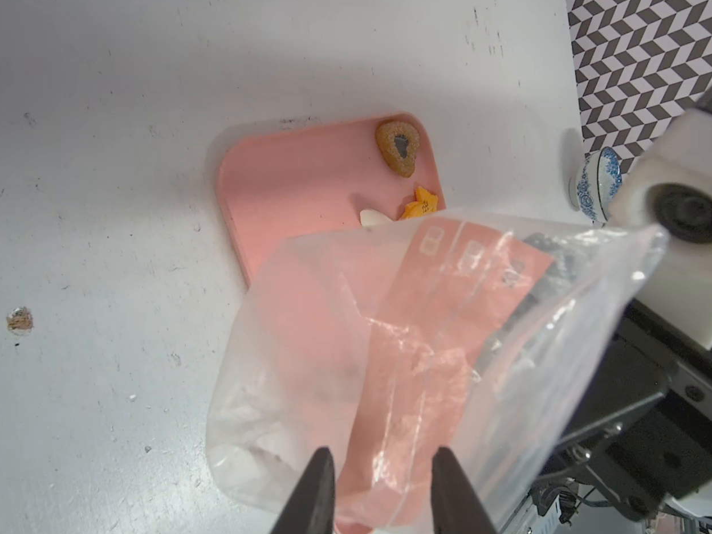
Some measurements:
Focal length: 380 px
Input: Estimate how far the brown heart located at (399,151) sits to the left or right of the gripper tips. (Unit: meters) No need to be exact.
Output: 0.04 meters right
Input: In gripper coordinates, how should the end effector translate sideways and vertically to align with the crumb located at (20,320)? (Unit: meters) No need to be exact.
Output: 0.18 meters left and 0.04 meters down
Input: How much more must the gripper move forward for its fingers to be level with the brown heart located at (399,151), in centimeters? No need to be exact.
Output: 31 centimeters
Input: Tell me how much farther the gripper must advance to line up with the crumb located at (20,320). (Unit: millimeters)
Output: 96 millimeters
